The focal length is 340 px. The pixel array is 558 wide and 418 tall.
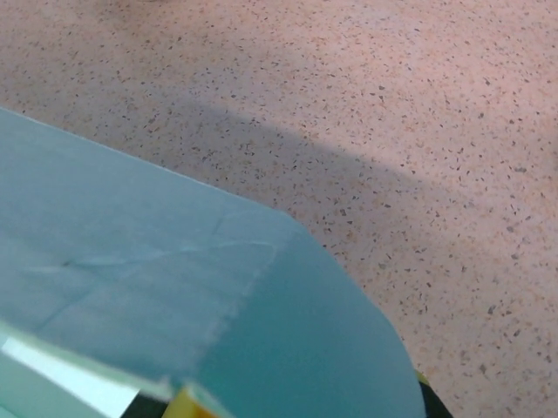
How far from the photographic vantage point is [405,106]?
0.802ft

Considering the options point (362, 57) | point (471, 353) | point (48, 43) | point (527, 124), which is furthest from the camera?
point (48, 43)

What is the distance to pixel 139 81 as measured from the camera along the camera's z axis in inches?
10.47

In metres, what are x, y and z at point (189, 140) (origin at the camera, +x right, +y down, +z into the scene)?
(-0.064, -0.051, 0.242)

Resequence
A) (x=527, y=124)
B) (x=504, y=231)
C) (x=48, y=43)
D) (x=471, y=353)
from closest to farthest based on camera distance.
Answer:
(x=471, y=353), (x=504, y=231), (x=527, y=124), (x=48, y=43)

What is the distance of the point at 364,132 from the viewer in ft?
0.779

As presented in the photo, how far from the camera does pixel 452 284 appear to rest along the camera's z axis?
0.636ft

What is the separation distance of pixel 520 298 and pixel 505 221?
4.6cm

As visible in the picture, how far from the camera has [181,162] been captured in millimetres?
235

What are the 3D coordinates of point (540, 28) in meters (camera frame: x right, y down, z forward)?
(0.207, -0.146, 0.268)

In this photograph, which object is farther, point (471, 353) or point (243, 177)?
point (243, 177)

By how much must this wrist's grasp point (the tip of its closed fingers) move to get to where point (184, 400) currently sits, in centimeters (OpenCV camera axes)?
(-1.7, -0.3, -3.6)

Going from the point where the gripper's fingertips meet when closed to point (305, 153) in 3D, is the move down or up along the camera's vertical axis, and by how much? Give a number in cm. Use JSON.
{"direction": "up", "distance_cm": 7.5}

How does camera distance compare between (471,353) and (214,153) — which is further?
(214,153)

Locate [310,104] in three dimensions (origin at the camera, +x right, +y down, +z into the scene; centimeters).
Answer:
(2.2, -7.9, 24.9)

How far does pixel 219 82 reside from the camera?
26.2 cm

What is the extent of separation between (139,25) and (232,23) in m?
0.080

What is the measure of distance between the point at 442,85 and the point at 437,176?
0.078 m

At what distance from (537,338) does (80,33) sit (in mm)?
397

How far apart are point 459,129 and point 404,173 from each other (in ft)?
0.180

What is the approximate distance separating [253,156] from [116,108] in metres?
0.115

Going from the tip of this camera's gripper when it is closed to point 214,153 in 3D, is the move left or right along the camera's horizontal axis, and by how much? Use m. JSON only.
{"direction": "left", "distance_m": 0.047}

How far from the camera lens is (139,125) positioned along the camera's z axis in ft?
0.817

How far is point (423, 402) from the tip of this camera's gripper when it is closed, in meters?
0.043

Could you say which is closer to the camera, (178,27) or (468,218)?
(468,218)

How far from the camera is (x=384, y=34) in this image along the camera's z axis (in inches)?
10.77

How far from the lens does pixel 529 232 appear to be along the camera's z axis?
0.203m
